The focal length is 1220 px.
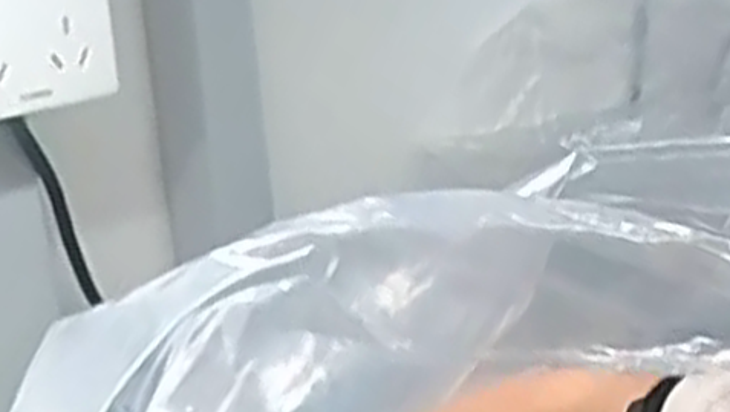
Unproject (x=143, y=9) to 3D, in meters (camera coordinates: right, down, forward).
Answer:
(-0.118, -0.105, 0.668)

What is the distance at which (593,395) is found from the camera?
42.6 centimetres

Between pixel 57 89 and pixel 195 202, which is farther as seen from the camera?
pixel 195 202

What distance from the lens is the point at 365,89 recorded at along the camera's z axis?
111.0cm

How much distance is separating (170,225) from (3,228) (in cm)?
12.3

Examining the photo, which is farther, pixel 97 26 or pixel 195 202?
pixel 195 202

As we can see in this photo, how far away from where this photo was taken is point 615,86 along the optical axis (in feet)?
3.182

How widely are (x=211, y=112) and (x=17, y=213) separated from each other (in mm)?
129

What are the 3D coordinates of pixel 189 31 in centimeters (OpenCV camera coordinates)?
(-9.2, -9.2, 65.5)

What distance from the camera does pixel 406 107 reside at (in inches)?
44.01

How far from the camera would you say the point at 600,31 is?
940 millimetres

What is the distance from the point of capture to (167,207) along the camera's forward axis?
0.687m

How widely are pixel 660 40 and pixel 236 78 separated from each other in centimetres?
40.4

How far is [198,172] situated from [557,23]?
0.376 m

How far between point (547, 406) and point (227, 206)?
0.297 meters

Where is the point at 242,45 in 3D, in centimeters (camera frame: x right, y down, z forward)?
(-6.5, -8.7, 66.8)

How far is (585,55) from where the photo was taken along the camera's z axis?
957 millimetres

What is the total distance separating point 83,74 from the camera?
1.783 ft

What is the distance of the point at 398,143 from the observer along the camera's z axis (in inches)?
44.54

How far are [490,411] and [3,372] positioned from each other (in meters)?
0.272
